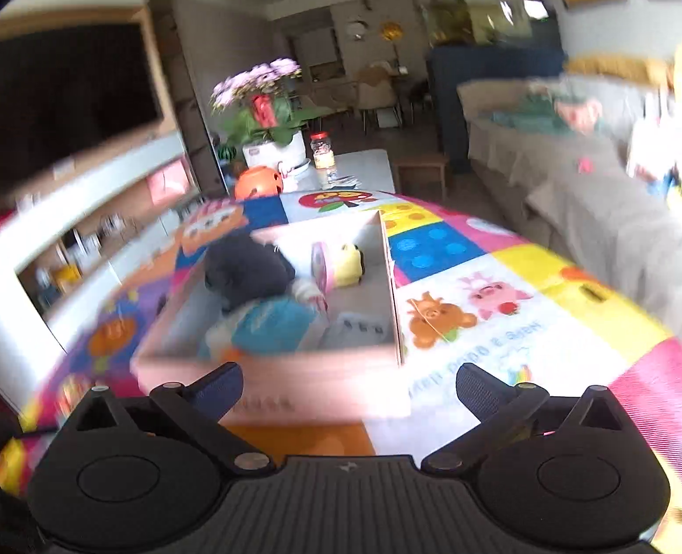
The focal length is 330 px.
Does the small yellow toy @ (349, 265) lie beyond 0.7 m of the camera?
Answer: No
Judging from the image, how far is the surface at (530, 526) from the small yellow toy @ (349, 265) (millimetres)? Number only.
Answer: 282
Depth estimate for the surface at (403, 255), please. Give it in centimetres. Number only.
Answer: 36.3
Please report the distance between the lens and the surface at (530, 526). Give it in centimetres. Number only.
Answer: 3.4
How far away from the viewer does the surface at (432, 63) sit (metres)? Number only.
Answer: 1.656
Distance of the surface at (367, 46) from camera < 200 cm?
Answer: No
